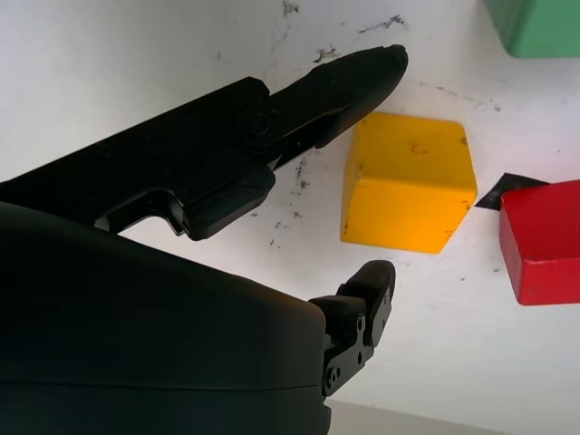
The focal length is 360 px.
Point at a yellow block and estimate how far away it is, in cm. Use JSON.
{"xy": [409, 181], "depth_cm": 14.2}
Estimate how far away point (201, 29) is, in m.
0.147
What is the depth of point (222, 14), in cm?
14.1
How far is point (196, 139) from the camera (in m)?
0.082
